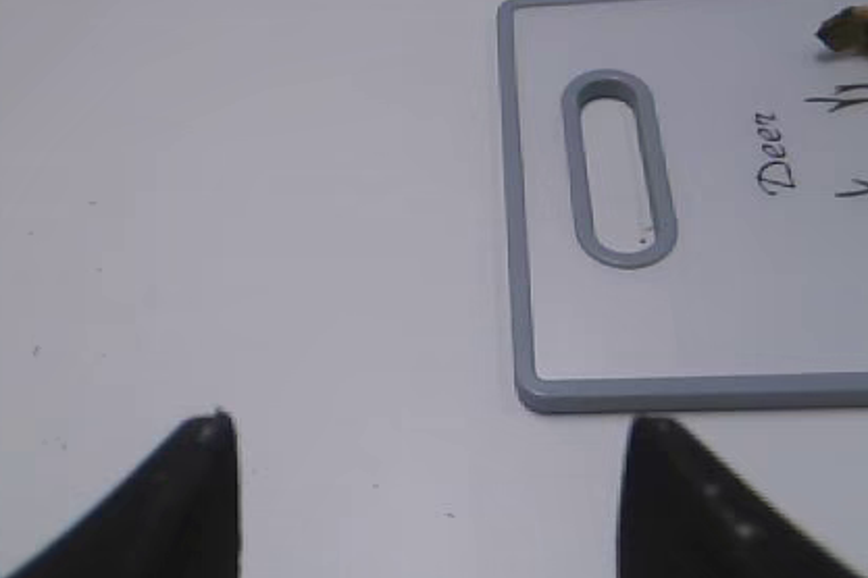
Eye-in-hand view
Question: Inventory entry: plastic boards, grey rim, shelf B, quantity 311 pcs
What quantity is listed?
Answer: 311 pcs

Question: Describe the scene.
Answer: A white board with a grey rim and an oval handle hole lies on a pale, slightly speckled surface, running out of view on the right. It has dark handwriting on it, and a small brownish-yellow object is partly visible at the top right. Two dark gripper fingers show at the bottom.

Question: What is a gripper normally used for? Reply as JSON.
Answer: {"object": "gripper", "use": "grasping and holding objects"}

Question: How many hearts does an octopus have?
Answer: An octopus has three hearts.

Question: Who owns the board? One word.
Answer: Unknown

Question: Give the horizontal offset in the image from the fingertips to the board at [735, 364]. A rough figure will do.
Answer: 0.11 meters right or so.

